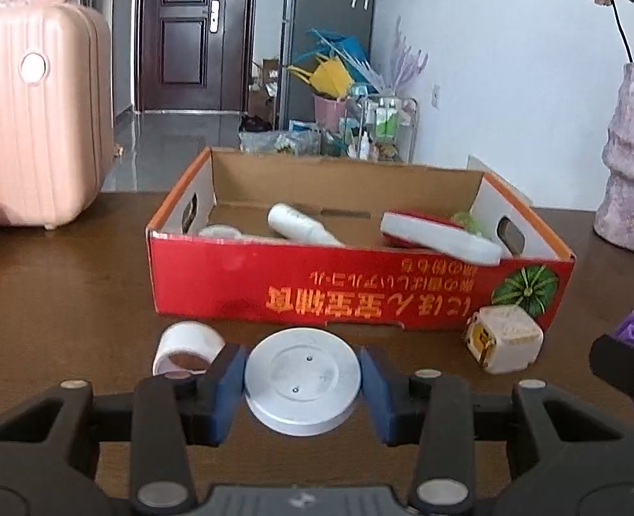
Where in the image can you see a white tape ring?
(187,348)

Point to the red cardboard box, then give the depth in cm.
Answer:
(359, 296), 35.4 cm

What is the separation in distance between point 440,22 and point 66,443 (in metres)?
2.05

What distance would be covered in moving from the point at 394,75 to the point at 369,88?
205 millimetres

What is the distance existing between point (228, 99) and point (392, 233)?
451.5cm

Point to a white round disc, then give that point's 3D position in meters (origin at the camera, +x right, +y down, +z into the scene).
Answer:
[303,381], at (-0.004, 0.035, 0.133)

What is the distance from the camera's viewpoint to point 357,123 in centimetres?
215.6

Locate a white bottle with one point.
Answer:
(300,223)

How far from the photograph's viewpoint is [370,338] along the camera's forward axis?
360 mm

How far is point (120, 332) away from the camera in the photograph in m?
0.34

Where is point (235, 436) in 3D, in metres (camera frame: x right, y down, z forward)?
(-0.047, 0.104, 0.264)

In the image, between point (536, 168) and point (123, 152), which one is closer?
point (536, 168)

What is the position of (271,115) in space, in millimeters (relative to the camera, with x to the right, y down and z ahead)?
(-370, -1170, 3825)

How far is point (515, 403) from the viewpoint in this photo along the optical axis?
9.6 centimetres

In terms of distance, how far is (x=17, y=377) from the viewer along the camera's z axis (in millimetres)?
276

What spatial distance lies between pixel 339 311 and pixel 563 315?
220 mm

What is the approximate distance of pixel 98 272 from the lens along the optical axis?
0.41 m

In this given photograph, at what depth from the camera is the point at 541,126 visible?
114.2 centimetres

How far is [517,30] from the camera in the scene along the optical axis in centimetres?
121.0

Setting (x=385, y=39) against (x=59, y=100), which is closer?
(x=59, y=100)

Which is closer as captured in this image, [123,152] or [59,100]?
[59,100]

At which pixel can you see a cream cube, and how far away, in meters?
(504, 340), 0.317 meters

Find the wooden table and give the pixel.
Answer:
(19, 322)
